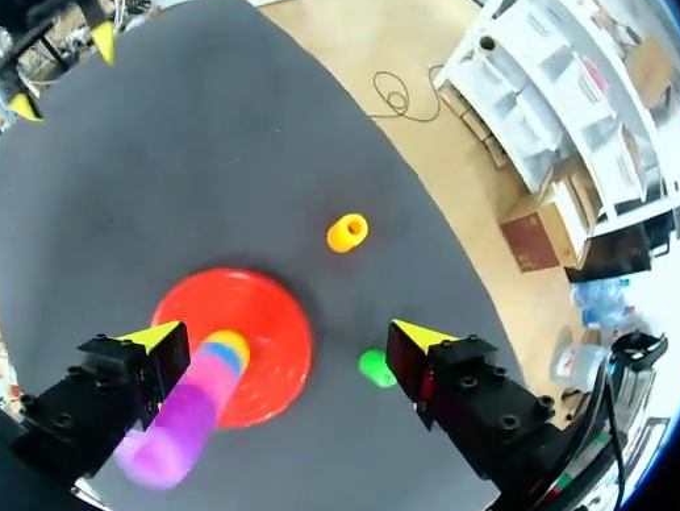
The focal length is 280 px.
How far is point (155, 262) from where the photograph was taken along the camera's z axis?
10.12 inches

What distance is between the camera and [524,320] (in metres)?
1.26

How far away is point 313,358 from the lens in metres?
0.28

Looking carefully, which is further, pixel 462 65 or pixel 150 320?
pixel 462 65

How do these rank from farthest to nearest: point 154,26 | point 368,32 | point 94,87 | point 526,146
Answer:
1. point 368,32
2. point 526,146
3. point 154,26
4. point 94,87

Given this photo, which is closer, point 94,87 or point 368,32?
point 94,87

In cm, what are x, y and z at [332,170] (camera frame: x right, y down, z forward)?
(-0.8, -9.7, 31.0)

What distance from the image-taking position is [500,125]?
1218 mm

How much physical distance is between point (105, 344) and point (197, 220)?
23.8 cm

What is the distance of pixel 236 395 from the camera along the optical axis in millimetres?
240

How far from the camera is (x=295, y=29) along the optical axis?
1.19m

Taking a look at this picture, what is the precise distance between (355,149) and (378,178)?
0.146ft

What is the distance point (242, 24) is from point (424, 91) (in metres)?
1.27

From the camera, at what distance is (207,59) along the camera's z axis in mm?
293

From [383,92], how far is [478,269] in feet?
3.23

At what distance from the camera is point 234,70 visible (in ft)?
0.98

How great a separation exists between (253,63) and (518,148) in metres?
1.47

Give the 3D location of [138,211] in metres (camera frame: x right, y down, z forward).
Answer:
(-0.230, -0.047, 0.257)

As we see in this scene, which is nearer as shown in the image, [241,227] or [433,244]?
[241,227]

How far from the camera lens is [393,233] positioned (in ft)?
1.04

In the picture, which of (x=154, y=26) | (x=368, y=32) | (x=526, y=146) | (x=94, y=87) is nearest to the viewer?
(x=94, y=87)

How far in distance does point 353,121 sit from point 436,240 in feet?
0.59

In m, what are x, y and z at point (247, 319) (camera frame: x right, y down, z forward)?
(-0.087, 0.063, 0.253)
